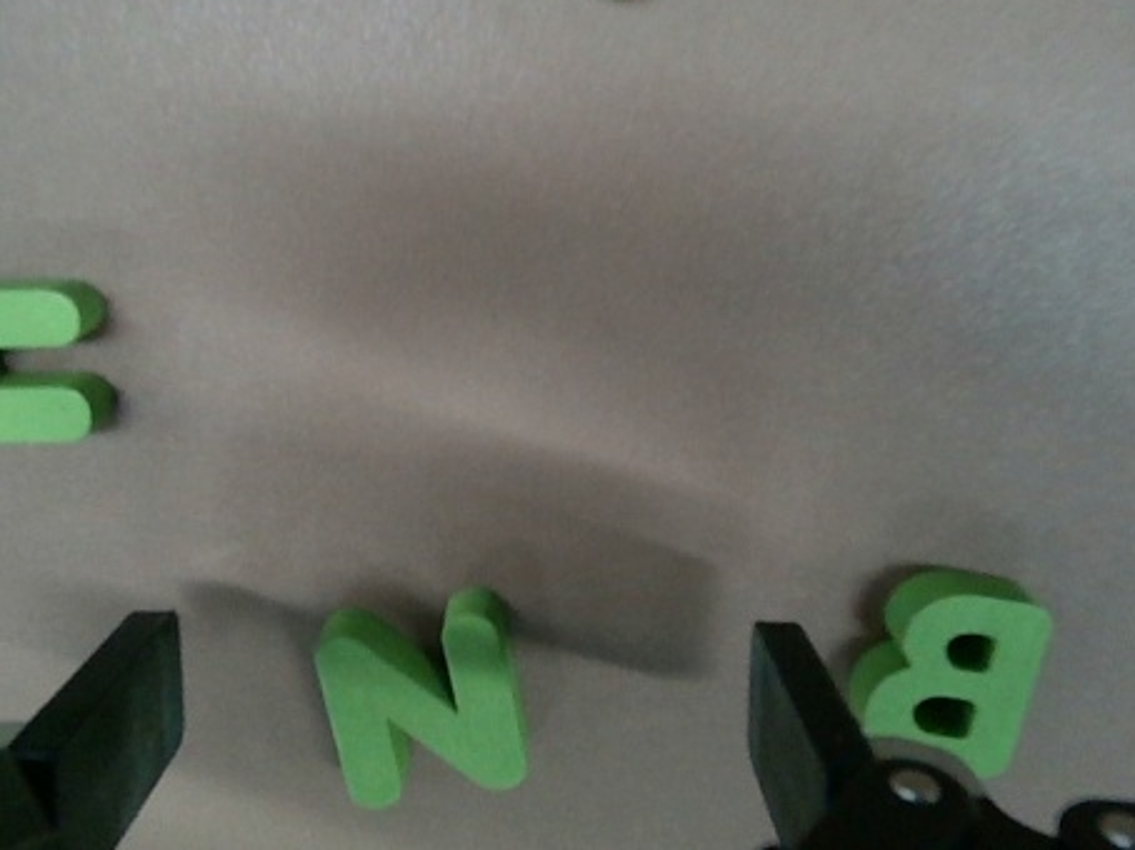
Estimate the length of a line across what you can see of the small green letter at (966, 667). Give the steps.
Real size ≈ 2.3 cm
Edges: (896, 641), (1030, 692)
Size in pixels = √((1030 - 896)² + (692 - 641)²) = 143 px
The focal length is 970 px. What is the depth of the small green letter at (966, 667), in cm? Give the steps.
Distance = focal length × real size / size in pixels = 970 × 2.3 / 143 = 15.6 cm
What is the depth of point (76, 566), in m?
0.154
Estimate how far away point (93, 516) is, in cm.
15.2
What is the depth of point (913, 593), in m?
0.152
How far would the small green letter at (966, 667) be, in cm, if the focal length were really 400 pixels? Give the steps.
Distance = focal length × real size / size in pixels = 400 × 2.3 / 143 = 6.4 cm
